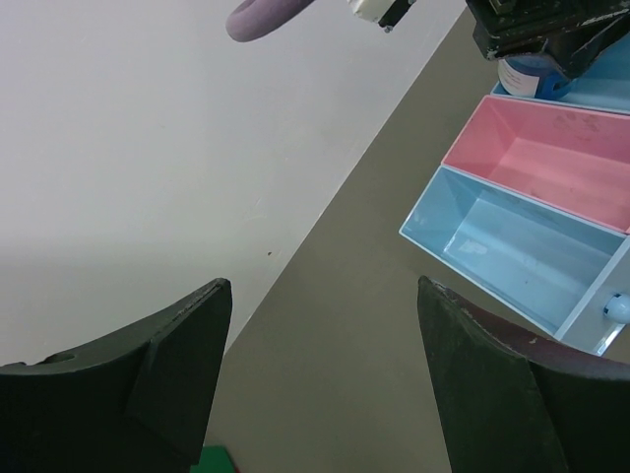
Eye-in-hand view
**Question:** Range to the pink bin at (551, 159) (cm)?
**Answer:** 35.3 cm.

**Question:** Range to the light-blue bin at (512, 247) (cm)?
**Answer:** 34.7 cm.

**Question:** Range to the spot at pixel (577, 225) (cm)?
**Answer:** 26.3 cm.

